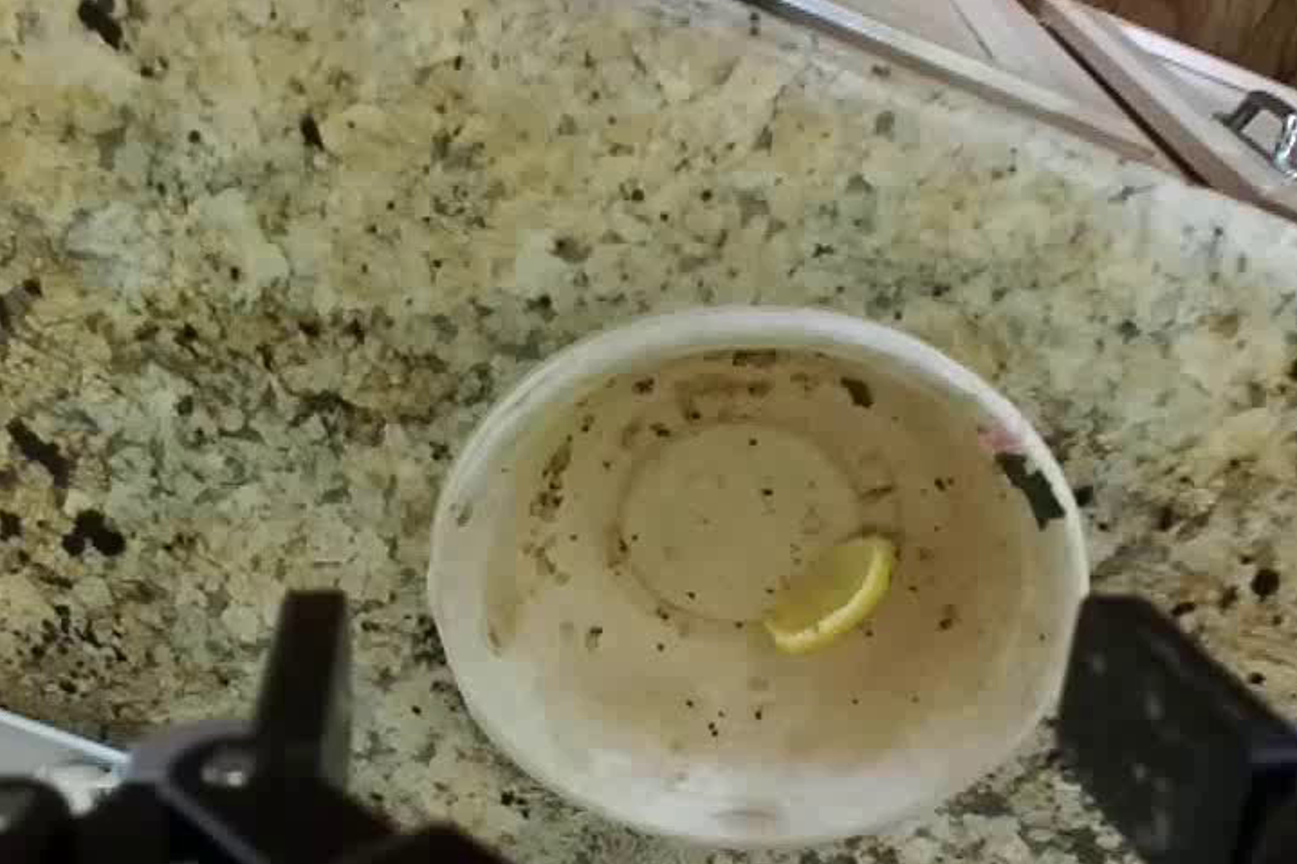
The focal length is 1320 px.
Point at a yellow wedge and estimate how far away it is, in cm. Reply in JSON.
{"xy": [830, 594], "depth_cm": 46.7}
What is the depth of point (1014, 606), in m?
0.431
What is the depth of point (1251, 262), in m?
0.406
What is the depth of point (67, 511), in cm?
54.4
